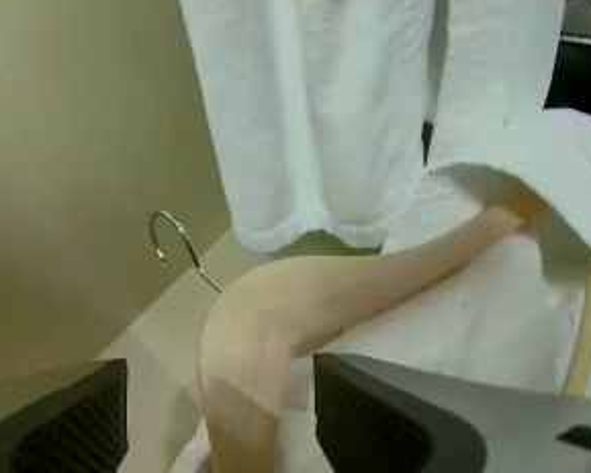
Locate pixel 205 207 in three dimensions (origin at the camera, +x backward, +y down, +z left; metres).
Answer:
(-0.353, -0.033, 0.105)

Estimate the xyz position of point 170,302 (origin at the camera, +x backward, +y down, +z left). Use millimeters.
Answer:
(-331, 78, 139)

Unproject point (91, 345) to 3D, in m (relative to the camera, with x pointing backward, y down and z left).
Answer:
(-0.273, 0.121, 0.209)

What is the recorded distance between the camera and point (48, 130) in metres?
0.186

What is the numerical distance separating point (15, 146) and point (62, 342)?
196mm

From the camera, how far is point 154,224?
30.0 cm

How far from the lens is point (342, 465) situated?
7.7cm

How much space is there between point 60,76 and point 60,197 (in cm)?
10.3

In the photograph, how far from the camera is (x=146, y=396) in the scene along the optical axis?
25.9cm

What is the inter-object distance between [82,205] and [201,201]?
0.140 meters

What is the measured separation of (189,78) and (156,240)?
17.7cm

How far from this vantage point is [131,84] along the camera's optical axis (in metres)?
0.233

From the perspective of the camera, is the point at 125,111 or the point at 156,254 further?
the point at 156,254

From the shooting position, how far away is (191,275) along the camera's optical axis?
13.94 inches

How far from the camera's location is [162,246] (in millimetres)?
318

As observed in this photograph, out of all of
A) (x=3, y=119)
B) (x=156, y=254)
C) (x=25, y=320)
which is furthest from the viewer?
(x=156, y=254)

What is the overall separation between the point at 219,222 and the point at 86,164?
0.184 meters

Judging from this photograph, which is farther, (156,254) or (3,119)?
(156,254)

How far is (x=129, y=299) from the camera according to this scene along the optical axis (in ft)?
0.986

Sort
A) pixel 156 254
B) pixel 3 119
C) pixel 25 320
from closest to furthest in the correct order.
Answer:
pixel 3 119 < pixel 25 320 < pixel 156 254

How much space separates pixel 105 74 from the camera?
0.209 meters

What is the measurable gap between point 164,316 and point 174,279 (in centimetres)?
4.8
